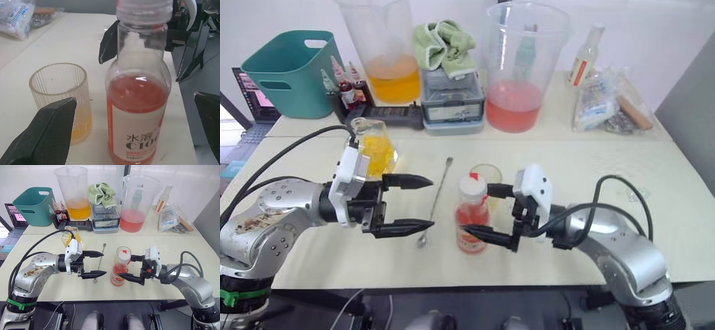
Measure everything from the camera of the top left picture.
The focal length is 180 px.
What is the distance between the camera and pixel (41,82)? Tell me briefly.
Depth: 8.9 in.
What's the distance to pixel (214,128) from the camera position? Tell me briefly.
Maybe 3.0 in.
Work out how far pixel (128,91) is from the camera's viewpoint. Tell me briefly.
6.1 in from the camera.
